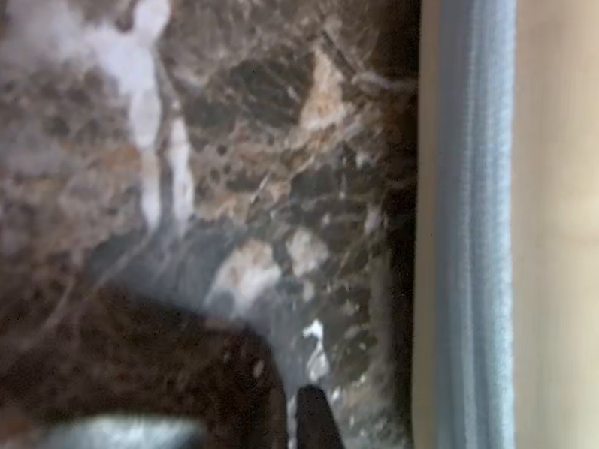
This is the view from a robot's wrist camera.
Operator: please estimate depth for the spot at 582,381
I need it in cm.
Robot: Approximately 9.7cm
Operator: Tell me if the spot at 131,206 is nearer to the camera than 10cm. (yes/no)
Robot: Yes
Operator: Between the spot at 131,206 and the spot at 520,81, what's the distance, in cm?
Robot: Approximately 6.6cm
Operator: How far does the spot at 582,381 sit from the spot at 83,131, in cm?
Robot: Approximately 9.3cm
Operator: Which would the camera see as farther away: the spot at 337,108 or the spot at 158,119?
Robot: The spot at 337,108
